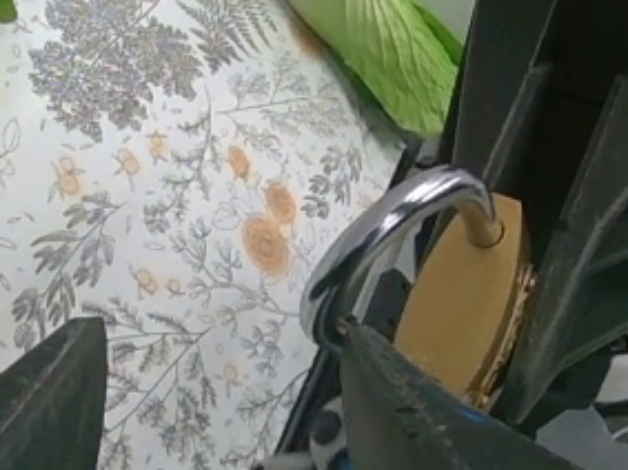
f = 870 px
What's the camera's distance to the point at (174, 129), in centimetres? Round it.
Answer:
50 cm
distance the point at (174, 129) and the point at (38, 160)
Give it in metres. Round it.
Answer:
0.11 m
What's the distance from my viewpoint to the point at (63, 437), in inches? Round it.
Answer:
4 in
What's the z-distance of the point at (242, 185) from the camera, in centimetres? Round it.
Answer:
53 cm
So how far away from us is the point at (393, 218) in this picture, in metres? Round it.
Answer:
0.14 m
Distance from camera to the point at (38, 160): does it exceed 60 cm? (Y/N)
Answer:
N
